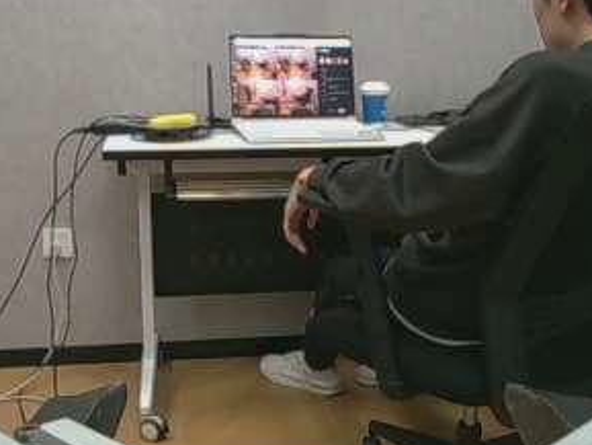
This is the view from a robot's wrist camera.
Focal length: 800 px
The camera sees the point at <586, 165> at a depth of 1.15 m.
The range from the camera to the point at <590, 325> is 1.44 m.
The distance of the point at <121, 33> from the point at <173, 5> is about 0.17 m.
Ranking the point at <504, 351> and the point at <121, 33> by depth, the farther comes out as the point at <121, 33>.
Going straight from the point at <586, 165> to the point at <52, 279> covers 1.70 m.
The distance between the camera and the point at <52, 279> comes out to 2.39 m.
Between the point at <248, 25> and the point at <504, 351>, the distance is 1.38 m.
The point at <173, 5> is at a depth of 2.26 m.
